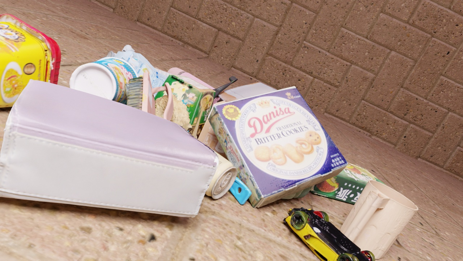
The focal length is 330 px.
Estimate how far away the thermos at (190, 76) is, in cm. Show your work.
Edges: (172, 67), (219, 99)
True size across the line of sight ~ 17.3 cm
Size in the image = sqrt((219 - 172)**2 + (99 - 67)**2) = 57 px
Depth = focal length * true size / size in the image = 330 * 17.3 / 57 = 100.2 cm
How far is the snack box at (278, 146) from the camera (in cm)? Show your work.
Edges: (251, 96), (304, 196)
True size across the line of sight ~ 19.5 cm
Size in the image = sqrt((304 - 251)**2 + (196 - 96)**2) = 113 px
Depth = focal length * true size / size in the image = 330 * 19.5 / 113 = 56.9 cm
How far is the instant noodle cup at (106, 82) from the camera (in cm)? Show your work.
Edges: (69, 80), (126, 96)
True size across the line of sight ~ 10.0 cm
Size in the image = sqrt((126 - 69)**2 + (96 - 80)**2) = 59 px
Depth = focal length * true size / size in the image = 330 * 10.0 / 59 = 55.9 cm
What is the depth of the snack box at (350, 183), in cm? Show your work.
Edges: (311, 191), (382, 182)
True size across the line of sight ~ 17.1 cm
Size in the image = sqrt((382 - 311)**2 + (191 - 182)**2) = 72 px
Depth = focal length * true size / size in the image = 330 * 17.1 / 72 = 78.4 cm
